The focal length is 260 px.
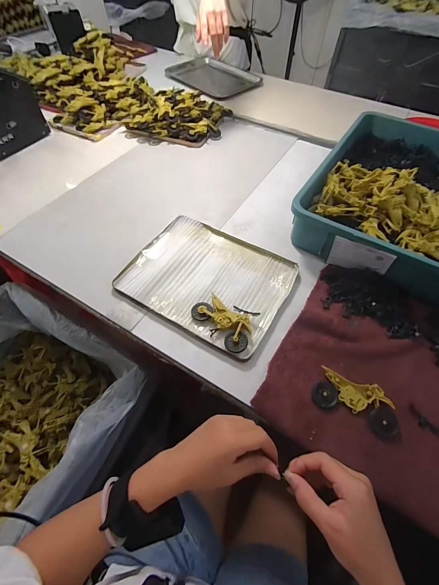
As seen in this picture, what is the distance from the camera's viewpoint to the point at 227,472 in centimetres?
29.0

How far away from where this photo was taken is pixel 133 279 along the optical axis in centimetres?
51.7

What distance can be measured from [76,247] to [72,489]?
0.453 meters

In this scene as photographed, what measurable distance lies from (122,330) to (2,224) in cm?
42.2

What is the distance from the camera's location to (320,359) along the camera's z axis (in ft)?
1.418

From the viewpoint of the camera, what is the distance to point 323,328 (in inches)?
17.84

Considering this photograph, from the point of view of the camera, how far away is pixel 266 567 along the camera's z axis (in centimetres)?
45.0

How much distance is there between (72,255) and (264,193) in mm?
481

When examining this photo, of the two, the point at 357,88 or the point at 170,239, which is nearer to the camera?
the point at 170,239

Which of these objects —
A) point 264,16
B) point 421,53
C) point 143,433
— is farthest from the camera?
point 264,16

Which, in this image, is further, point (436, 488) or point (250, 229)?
point (250, 229)

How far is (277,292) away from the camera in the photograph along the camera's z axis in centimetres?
49.9

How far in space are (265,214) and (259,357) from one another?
35.7 cm

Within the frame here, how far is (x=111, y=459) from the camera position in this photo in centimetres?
51.5

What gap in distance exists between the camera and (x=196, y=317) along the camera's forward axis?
468mm

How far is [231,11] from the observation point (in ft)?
3.329

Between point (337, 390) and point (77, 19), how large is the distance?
166.7 cm

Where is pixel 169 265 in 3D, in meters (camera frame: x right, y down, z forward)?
(-0.103, -0.056, 0.539)

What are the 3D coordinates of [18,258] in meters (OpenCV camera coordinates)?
(-0.402, -0.068, 0.524)

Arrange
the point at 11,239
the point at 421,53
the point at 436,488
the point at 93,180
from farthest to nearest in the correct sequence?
the point at 421,53 → the point at 93,180 → the point at 11,239 → the point at 436,488

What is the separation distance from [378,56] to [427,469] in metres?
1.270

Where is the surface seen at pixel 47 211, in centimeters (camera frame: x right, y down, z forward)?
(-38.0, -18.0, 58.1)

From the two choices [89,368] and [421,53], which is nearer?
[89,368]
